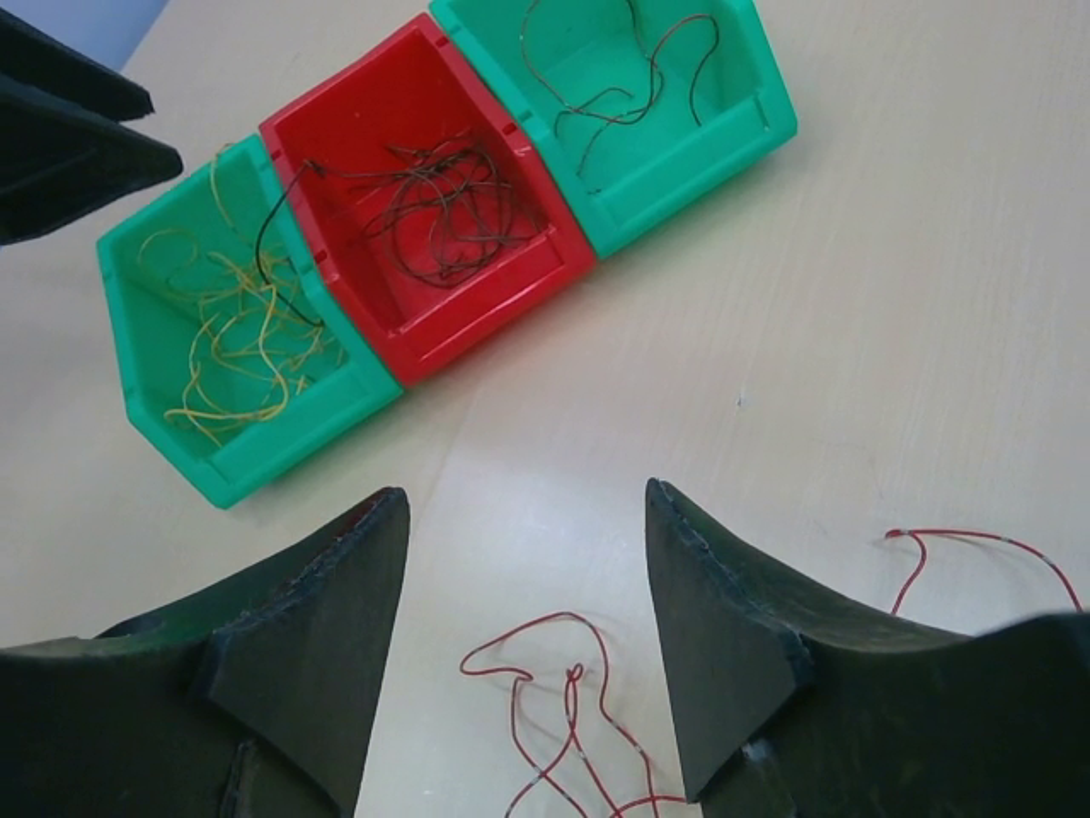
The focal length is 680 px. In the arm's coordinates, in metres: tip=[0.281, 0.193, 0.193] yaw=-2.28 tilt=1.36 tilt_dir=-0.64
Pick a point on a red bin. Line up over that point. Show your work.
Red bin: pixel (414, 94)
Where the gripper would land: (662, 627)
Gap right in the picture: about -0.111 m
Gap up in the picture: about 0.306 m
Picture right, in the arm's axes = (cos(yaw), sin(yaw)) = (cos(-2.28), sin(-2.28)) = (-0.651, -0.759)
Picture up, in the arm's axes = (-sin(yaw), cos(yaw)) = (0.759, -0.651)
Move = gap right * picture right + gap up * picture up = -0.111 * (-0.651, -0.759) + 0.306 * (0.759, -0.651) = (0.305, -0.115) m
Target = tip + move = (0.281, 0.193) + (0.305, -0.115) = (0.586, 0.078) m
Distance to move = sqrt(0.305^2 + (-0.115)^2) = 0.326 m
Already lined up (within 0.02 m)? 0.326 >= 0.02, so no
